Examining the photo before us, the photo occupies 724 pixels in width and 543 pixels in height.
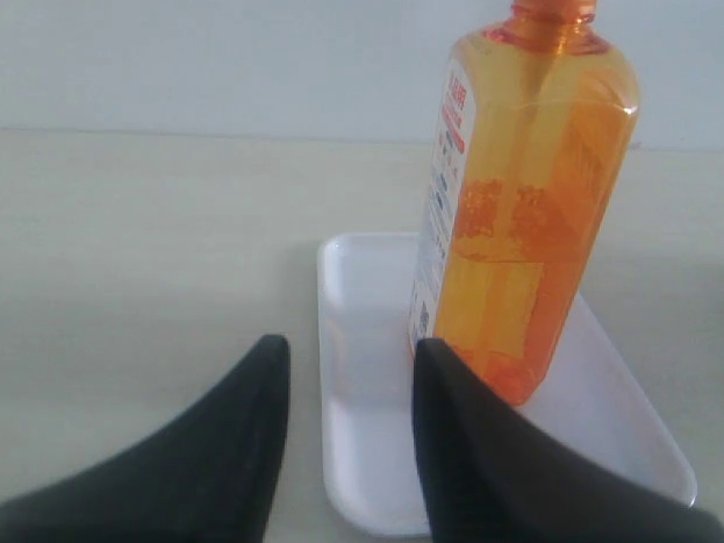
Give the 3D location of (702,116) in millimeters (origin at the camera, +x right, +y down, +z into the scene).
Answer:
(402, -183, 676)

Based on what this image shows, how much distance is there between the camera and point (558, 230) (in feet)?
0.92

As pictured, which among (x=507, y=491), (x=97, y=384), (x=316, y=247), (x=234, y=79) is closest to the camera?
(x=507, y=491)

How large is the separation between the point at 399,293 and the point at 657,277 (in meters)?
0.22

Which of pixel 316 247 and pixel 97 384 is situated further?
pixel 316 247

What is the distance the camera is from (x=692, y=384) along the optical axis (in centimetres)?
37.8

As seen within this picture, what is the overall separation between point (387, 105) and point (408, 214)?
17.7 cm

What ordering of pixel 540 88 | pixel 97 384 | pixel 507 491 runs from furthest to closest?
pixel 97 384, pixel 540 88, pixel 507 491

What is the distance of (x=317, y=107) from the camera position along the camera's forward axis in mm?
655

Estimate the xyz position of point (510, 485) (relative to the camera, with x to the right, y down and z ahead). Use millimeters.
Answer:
(18, 26, 73)

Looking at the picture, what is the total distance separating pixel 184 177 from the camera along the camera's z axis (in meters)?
0.59

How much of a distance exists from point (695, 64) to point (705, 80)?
0.03m

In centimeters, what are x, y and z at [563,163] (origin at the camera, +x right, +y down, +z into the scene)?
(9.1, -4.9, 25.9)

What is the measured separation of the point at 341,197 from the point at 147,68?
0.27 m

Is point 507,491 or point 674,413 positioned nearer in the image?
point 507,491

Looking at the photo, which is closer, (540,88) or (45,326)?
(540,88)

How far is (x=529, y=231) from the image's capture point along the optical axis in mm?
280

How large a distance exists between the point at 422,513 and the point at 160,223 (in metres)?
0.34

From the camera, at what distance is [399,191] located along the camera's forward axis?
1.914 ft

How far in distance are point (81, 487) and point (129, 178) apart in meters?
0.56

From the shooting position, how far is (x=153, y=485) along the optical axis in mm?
70

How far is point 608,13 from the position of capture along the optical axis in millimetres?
600

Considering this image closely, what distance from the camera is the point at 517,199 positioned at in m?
0.27
